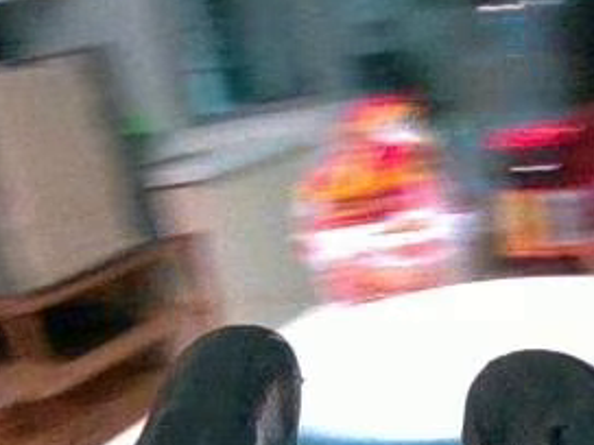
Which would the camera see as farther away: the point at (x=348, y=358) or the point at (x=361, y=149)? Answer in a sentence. Of the point at (x=348, y=358) and the point at (x=361, y=149), the camera is farther from the point at (x=361, y=149).
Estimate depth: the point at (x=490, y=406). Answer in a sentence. In camera coordinates, the point at (x=490, y=406) has a depth of 90 mm.
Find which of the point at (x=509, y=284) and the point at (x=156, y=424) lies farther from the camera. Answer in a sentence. Of the point at (x=509, y=284) and the point at (x=156, y=424), the one with the larger depth is the point at (x=509, y=284).
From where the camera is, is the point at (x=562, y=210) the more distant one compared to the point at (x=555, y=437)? yes
